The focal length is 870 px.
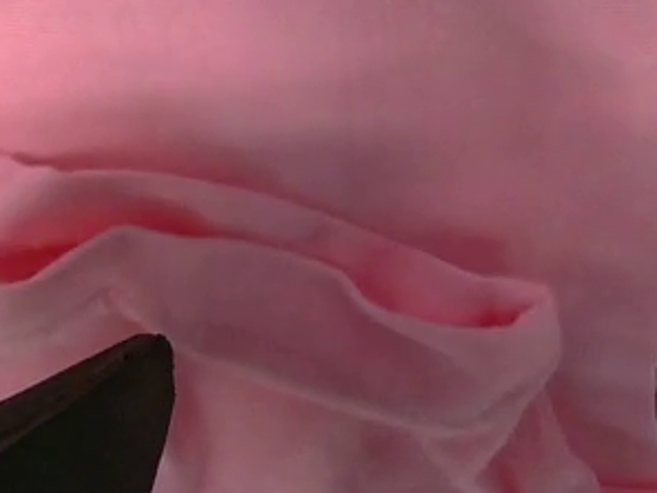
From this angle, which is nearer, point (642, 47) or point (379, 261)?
point (642, 47)

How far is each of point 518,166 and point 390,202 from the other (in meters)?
0.022

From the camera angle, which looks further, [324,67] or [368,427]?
[368,427]

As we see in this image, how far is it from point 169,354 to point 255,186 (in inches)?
1.31

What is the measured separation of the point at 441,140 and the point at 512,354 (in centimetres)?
4.1

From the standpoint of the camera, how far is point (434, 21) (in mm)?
132

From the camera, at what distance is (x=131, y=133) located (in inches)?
5.82

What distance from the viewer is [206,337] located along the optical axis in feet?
0.513

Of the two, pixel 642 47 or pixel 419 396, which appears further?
pixel 419 396

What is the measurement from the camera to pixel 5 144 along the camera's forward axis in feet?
0.498

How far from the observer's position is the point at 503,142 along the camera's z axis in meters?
0.138

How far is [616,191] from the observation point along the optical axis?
5.50 inches

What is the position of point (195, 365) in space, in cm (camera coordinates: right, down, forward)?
(-2.4, 2.2, 16.3)

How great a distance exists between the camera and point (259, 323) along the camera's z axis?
15.4 centimetres

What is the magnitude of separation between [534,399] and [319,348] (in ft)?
0.137

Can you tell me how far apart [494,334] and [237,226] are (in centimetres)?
4.8

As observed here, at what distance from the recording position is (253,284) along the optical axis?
0.498ft

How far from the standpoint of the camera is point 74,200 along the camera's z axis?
0.492 ft

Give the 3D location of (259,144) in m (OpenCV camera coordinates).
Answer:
(-0.011, -0.017, 0.146)

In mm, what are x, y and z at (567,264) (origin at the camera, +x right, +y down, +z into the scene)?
(42, 3, 148)

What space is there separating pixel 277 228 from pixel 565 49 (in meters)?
0.056
